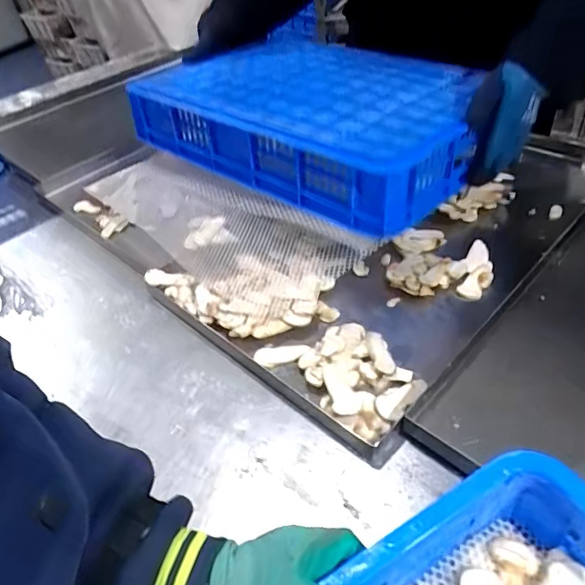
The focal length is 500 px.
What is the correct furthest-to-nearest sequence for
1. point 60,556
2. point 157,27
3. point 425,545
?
point 157,27 > point 425,545 > point 60,556

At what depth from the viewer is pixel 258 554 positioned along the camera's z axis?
1.138 feet

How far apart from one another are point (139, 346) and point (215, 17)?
2.850ft

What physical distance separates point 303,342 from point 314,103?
0.354 m

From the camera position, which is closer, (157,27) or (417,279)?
(417,279)

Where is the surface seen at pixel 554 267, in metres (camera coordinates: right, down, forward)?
(0.370, -0.035, 0.701)

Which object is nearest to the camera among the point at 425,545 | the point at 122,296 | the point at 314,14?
the point at 425,545

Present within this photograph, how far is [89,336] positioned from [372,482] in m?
0.436

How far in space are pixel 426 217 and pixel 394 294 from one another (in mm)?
139

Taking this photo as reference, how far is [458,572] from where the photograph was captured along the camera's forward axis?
0.396 metres

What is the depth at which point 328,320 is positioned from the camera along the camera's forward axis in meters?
0.658

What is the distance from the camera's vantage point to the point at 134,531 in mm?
339

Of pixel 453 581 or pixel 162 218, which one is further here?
pixel 162 218

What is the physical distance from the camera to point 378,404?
1.817ft

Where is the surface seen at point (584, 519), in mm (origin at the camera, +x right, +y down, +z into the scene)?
(216, 168, 368)

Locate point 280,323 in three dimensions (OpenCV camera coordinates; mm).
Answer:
(-15, 39, 636)

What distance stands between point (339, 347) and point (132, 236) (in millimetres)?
441

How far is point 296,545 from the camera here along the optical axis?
34.9 cm

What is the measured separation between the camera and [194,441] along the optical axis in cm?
55.5

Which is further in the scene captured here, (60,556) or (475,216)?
(475,216)

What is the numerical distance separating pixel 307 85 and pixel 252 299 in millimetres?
355

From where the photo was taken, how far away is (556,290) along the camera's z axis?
73.2 cm

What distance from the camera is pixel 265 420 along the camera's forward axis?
56.6cm
